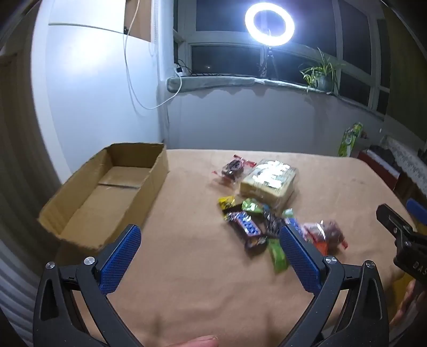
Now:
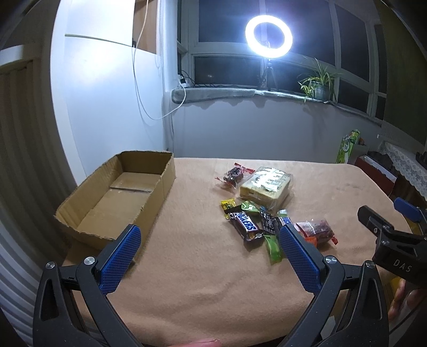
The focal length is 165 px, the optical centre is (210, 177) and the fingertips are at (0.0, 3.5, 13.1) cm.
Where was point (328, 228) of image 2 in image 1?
[338, 231]
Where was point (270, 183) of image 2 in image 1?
[274, 179]
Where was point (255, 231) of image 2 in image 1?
[258, 235]
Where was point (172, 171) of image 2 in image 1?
[164, 165]
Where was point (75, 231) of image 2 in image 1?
[56, 237]
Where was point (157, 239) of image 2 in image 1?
[146, 243]
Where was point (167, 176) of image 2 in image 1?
[157, 171]
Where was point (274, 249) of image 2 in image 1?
[279, 256]
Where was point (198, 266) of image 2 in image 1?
[193, 276]
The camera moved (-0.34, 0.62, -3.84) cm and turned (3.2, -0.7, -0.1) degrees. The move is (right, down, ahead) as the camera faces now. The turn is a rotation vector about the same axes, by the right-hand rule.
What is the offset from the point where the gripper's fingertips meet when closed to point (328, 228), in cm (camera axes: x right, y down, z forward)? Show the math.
Same point in image 1: (338, 231)
Lens distortion: too large to triangulate
Estimated depth: about 21.0 cm
Right of the camera: about 19.3 cm
Down from the camera: about 8.3 cm
Offset = (right, down, depth) - fingertips = (19.3, 8.3, 21.0) - (0.0, 3.5, 13.1) = (19.3, 4.8, 7.9) cm
Between the fingers? no
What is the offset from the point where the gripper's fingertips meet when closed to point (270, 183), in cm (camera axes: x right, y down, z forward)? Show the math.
Same point in image 1: (274, 179)
Lens distortion: small
Without the rotation = (274, 179) rotated by (-3.2, 0.7, 0.1) degrees = (276, 188)
Disparity in x = 276 - 270 = 6 px, too small to triangulate
Estimated depth: about 32.5 cm
Right of the camera: about 12.5 cm
Down from the camera: about 1.3 cm
Offset = (right, down, depth) - fingertips = (12.5, 1.3, 32.5) - (0.0, 3.5, 13.1) = (12.5, -2.2, 19.4) cm
Between the fingers? no
